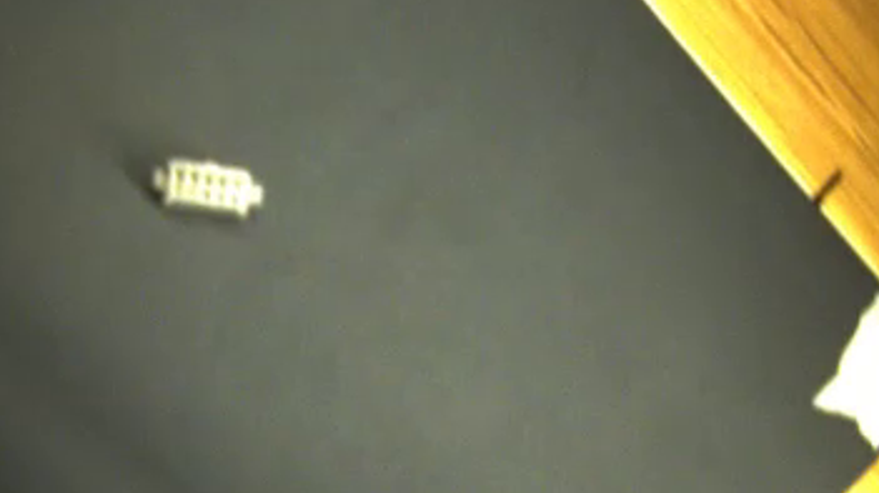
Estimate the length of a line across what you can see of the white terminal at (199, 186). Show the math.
Real size ≈ 2.7 cm
Edge pixels: (152, 179), (261, 195)
Size in the image = sqrt((261 - 152)^2 + (195 - 179)^2) = 110 px
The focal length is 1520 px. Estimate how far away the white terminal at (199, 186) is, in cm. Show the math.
Distance from the camera = focal length * real size / size in the image = 1520 * 2.7 / 110 = 37.3 cm
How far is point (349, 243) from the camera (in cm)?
39.1
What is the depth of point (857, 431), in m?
0.423
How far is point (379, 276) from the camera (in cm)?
39.4
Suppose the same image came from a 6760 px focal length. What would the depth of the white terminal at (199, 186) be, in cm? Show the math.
Distance from the camera = focal length * real size / size in the image = 6760 * 2.7 / 110 = 165.9 cm
